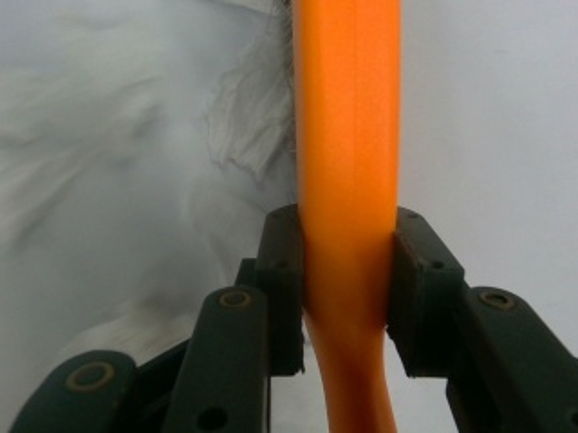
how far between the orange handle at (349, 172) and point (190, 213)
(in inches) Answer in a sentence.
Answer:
Point (190, 213) lies at a distance from the orange handle at (349, 172) of about 3.2 in.
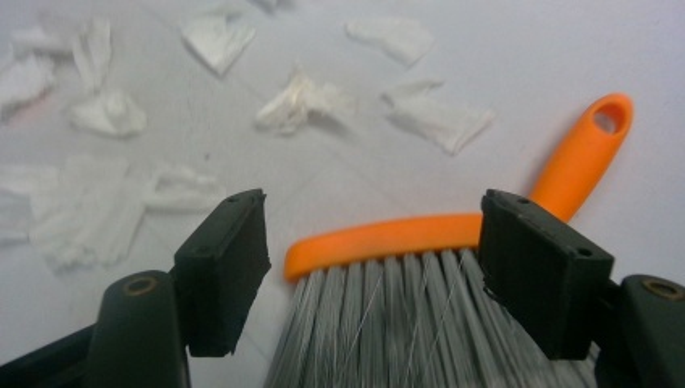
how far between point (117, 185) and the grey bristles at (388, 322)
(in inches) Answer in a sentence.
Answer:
The grey bristles at (388, 322) lies at a distance from point (117, 185) of about 5.8 in.
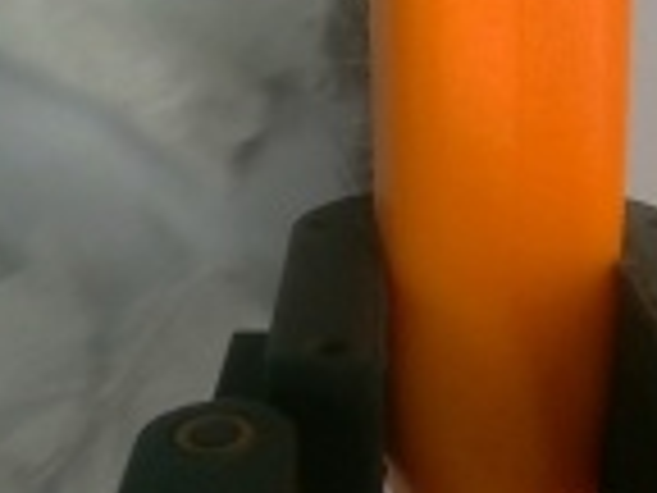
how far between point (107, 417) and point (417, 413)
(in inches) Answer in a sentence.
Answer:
Point (417, 413) lies at a distance from point (107, 417) of about 2.8 in.
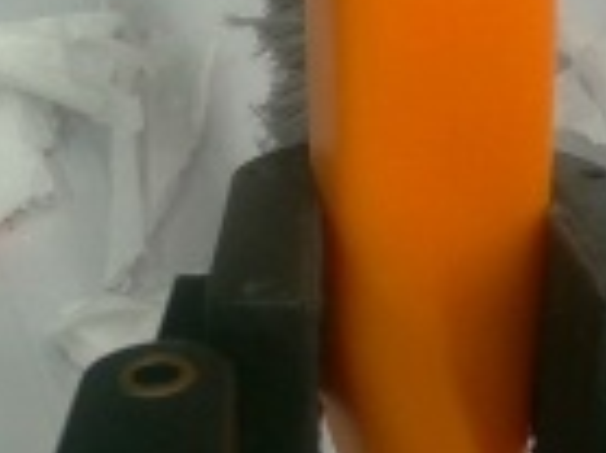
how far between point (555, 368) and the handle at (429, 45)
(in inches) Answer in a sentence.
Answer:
The handle at (429, 45) lies at a distance from point (555, 368) of about 1.3 in.
